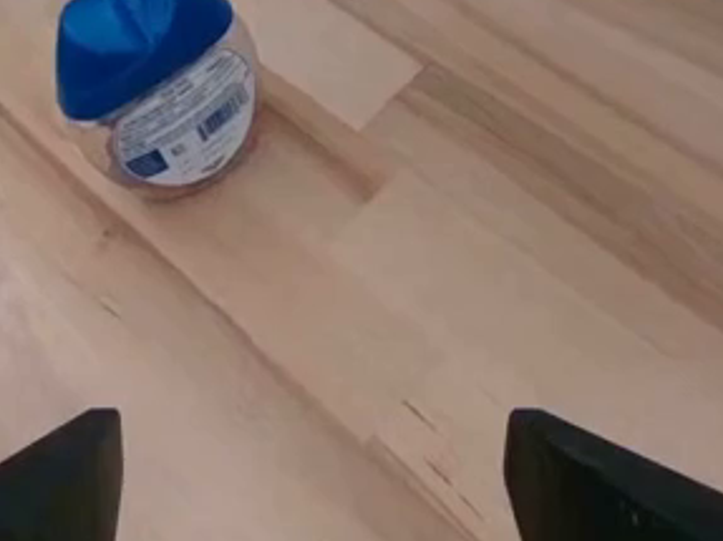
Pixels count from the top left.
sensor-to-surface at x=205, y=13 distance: 11.0 inches
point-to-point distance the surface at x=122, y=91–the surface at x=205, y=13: 1.5 inches
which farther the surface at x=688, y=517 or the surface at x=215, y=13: the surface at x=215, y=13
